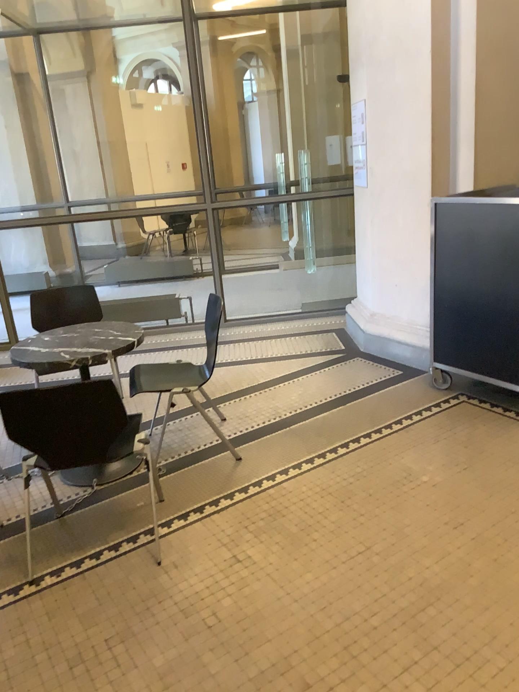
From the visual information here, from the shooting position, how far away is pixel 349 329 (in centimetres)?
469

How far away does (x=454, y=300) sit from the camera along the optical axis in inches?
132

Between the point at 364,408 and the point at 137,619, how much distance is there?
190cm

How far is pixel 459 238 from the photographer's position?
3.22 m

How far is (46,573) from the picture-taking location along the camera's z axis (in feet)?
7.53

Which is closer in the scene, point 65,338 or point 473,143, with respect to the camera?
point 65,338

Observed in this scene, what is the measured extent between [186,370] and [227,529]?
1322mm

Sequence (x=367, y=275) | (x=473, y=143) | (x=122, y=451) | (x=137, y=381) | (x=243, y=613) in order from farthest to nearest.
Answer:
(x=367, y=275) → (x=473, y=143) → (x=137, y=381) → (x=122, y=451) → (x=243, y=613)

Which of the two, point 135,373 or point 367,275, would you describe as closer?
point 135,373

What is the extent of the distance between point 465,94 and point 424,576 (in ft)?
9.51

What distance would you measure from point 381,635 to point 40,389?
56.0 inches

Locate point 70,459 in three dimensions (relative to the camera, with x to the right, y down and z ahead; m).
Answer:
(-0.72, 0.46, 2.19)

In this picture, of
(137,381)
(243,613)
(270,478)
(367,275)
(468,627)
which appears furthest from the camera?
(367,275)

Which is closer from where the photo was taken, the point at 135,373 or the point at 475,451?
the point at 475,451

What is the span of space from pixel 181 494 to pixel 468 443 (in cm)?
149

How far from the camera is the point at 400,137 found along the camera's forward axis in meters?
3.82

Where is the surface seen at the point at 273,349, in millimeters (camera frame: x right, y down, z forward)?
(119, 84, 4664)

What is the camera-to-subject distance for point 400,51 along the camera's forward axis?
363cm

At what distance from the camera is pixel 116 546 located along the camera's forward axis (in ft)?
7.95

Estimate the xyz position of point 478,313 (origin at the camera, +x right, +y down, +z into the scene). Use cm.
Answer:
(124, -14, 325)

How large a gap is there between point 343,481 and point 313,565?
608mm

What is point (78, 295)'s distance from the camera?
388 cm

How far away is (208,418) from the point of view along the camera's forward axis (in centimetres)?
311
